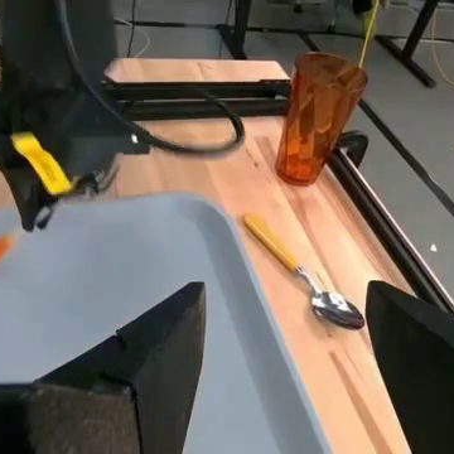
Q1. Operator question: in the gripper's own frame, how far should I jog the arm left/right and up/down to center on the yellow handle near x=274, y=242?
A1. Move the gripper 0.6 in right and 5.2 in down.

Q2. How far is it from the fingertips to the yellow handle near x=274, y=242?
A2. That's about 14.9 in.

